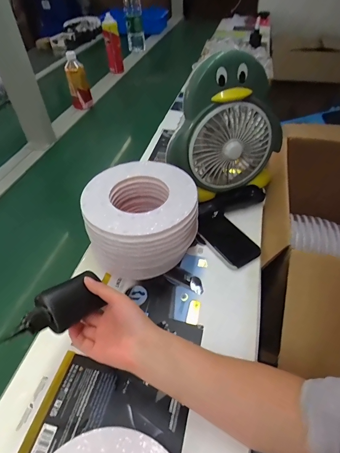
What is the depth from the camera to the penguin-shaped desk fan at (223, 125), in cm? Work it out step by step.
Opposite edges: (222, 51), (221, 193)
Real size across the line of sight: about 30.2 cm
Size in the image = sqrt((222 - 221)^2 + (193 - 51)^2) = 142 px
Focal length: about 290 px
Distance from the camera = focal length * real size / size in the image = 290 * 30.2 / 142 = 61.7 cm
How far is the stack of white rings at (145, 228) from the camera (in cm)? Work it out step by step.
Opposite edges: (138, 161), (138, 280)
Real size across the line of sight: about 22.1 cm
Size in the image = 280 - 161 = 119 px
Distance from the camera = focal length * real size / size in the image = 290 * 22.1 / 119 = 53.9 cm
